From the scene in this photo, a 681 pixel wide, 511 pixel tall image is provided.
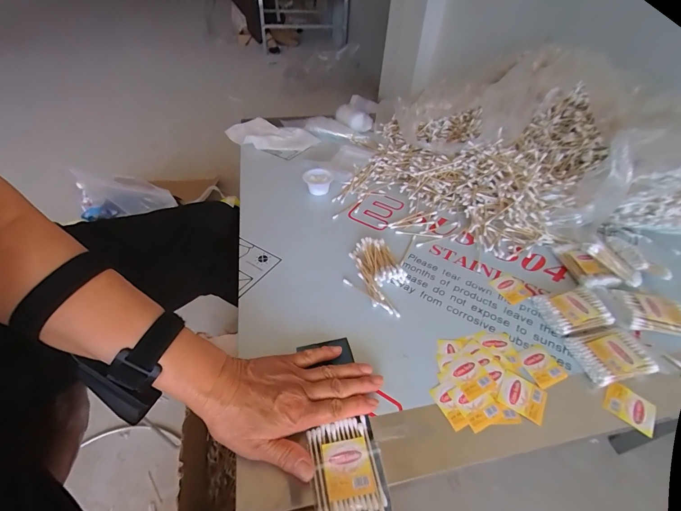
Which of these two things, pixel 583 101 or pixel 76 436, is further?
pixel 583 101

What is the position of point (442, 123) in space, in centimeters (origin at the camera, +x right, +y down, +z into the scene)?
(21.0, -27.2, 67.1)

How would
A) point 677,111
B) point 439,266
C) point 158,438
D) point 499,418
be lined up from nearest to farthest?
point 499,418
point 439,266
point 677,111
point 158,438

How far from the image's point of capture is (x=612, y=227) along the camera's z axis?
52.5 centimetres

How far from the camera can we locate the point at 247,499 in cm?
26.9

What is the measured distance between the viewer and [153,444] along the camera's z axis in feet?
2.249

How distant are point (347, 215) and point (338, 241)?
0.064 m

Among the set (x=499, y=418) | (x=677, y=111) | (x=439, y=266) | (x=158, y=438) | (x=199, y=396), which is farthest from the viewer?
(x=158, y=438)

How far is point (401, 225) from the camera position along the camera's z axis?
0.517 metres

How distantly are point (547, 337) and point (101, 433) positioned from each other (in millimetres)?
865

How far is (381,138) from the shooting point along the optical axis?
71.1 centimetres

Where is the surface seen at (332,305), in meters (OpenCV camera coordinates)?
(-0.010, 0.064, 0.413)

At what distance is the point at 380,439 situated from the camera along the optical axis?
30.5 cm

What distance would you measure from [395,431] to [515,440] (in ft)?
0.373

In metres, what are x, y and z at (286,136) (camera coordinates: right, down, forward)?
(-0.118, -0.258, 0.704)

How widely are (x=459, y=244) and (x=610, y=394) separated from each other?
0.246 m

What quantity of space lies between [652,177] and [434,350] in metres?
0.418

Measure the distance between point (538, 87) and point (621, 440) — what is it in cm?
77.2

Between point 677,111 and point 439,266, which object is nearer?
point 439,266

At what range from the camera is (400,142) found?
699 millimetres

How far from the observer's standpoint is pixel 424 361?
363 millimetres

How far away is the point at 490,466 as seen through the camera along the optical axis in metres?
0.690

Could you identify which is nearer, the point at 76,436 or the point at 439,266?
the point at 76,436
